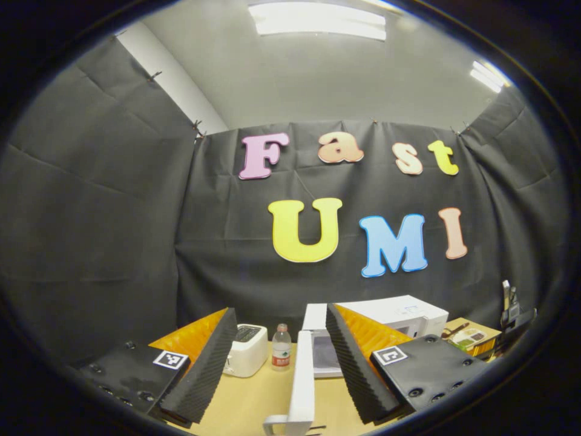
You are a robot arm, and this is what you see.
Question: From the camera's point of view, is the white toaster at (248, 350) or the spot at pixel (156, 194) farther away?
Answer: The spot at pixel (156, 194).

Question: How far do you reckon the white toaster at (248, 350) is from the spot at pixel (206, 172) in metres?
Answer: 1.069 meters.

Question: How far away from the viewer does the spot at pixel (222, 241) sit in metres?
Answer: 0.891 meters.

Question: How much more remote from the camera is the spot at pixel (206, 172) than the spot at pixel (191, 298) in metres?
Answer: 0.274 meters.

